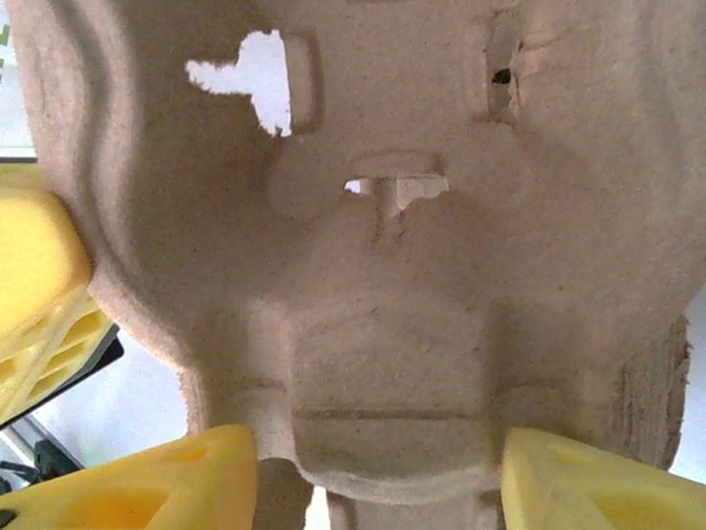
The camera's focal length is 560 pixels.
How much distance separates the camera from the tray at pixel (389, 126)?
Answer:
10.0 centimeters
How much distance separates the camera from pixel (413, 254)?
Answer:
8.9 centimeters
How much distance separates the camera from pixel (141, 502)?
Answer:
7.4 centimeters
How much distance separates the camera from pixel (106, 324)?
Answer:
11.7 centimeters
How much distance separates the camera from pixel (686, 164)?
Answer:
7.5 centimeters
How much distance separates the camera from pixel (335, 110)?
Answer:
10.0 centimeters
